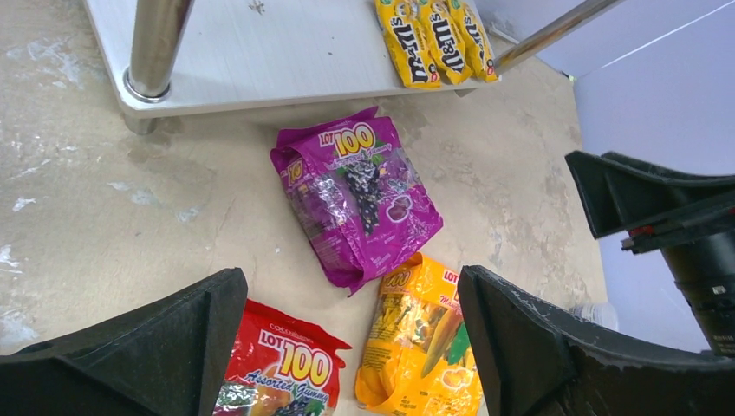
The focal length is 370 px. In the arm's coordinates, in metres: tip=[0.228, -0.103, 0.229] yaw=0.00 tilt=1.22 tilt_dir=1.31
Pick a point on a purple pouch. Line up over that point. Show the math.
Purple pouch: pixel (359, 204)
Spot straight below the gripper: (217, 303)
Error right in the picture ≈ 0.113 m
Error up in the picture ≈ 0.099 m
Picture right, in the arm's axes = (cos(yaw), sin(yaw)) = (cos(0.00), sin(0.00)) = (1.000, 0.000)
Picture up, in the arm's axes = (-sin(yaw), cos(yaw)) = (0.000, 1.000)
Move = error right · picture right + error up · picture up = 0.113 · (1.000, 0.000) + 0.099 · (0.000, 1.000) = (0.113, 0.099) m
New position = tip + move = (0.228, -0.103) + (0.113, 0.099) = (0.341, -0.004) m
Length of the move = √(0.113² + 0.099²) = 0.150 m
Lined up before moving (within 0.02 m)? 0.150 ≥ 0.02, so no
